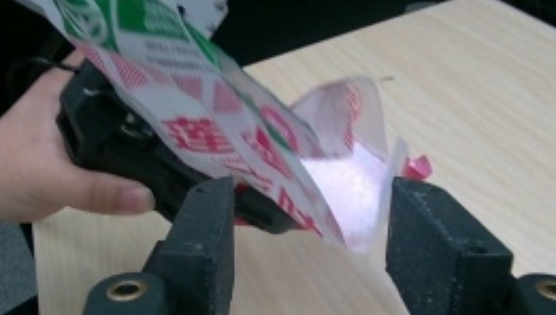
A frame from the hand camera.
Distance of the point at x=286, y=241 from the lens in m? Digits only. 0.36
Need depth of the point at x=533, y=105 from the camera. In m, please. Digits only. 0.45
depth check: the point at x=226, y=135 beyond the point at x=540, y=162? no
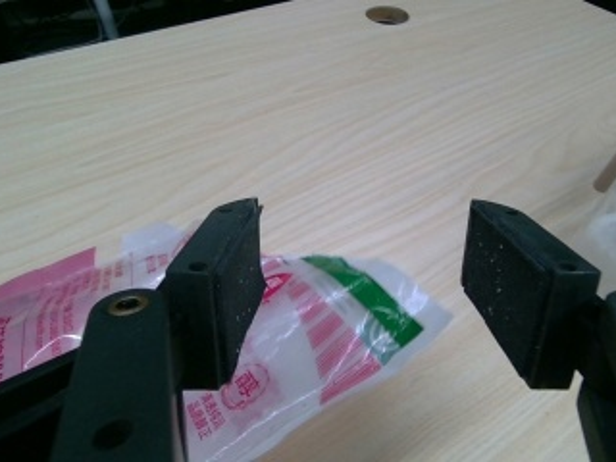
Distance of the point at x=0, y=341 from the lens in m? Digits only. 0.17
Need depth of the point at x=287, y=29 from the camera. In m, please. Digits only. 0.44
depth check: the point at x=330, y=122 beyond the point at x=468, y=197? yes
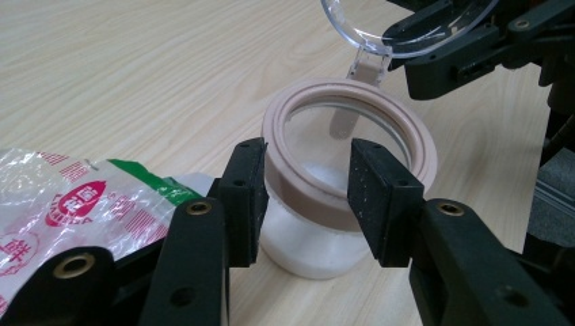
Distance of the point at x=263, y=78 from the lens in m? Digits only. 0.29
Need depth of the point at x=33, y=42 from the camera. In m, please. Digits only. 0.28
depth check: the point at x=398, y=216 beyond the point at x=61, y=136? no
